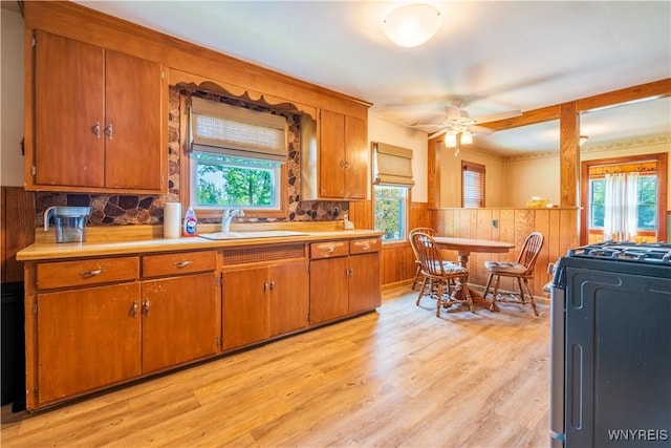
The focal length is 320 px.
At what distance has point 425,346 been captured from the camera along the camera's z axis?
2.67 meters

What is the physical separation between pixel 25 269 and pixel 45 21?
1506 millimetres

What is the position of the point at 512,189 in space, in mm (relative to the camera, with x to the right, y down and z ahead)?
(4057, -794, 7281)

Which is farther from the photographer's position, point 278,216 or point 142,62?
point 278,216

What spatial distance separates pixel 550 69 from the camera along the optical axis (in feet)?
9.77

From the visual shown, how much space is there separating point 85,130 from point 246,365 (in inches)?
76.6

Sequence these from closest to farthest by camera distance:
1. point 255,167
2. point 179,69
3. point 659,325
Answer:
point 659,325 < point 179,69 < point 255,167

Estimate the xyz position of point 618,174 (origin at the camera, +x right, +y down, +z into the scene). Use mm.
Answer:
(5246, -915, 5887)

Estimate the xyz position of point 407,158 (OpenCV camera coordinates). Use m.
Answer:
(1.08, -0.98, 4.76)

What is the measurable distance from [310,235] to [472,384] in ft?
5.65

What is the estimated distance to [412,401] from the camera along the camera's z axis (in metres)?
1.90

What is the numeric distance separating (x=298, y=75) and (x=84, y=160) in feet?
6.31

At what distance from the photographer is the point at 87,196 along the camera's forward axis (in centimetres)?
233

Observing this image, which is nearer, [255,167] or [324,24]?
[324,24]

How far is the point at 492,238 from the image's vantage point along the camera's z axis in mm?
4551

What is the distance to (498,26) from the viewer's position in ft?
7.50

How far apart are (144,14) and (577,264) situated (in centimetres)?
286

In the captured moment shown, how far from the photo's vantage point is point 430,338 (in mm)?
2846

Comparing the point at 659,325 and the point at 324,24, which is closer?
the point at 659,325

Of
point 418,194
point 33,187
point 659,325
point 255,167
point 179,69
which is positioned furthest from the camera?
point 418,194

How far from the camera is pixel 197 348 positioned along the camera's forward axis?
2.28m

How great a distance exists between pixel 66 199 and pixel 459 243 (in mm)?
3696

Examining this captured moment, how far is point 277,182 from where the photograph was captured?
3404 mm
